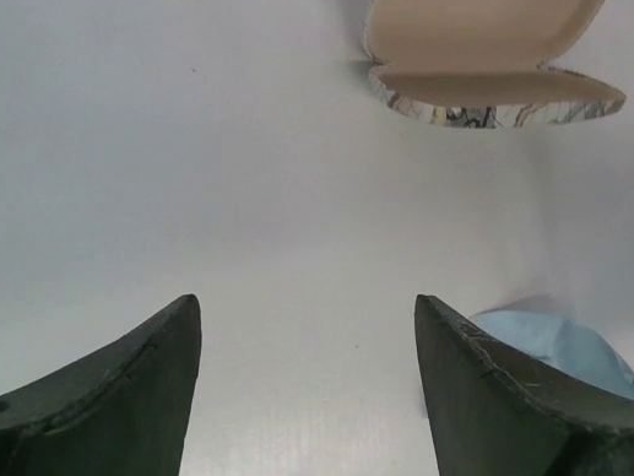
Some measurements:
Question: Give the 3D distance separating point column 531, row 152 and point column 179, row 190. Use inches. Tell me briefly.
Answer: Around 8.8 in, point to point.

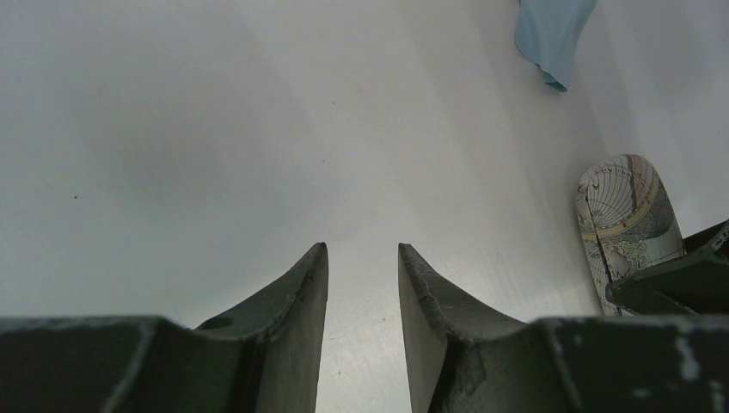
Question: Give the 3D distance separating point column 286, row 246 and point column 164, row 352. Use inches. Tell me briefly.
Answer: Around 6.3 in, point to point.

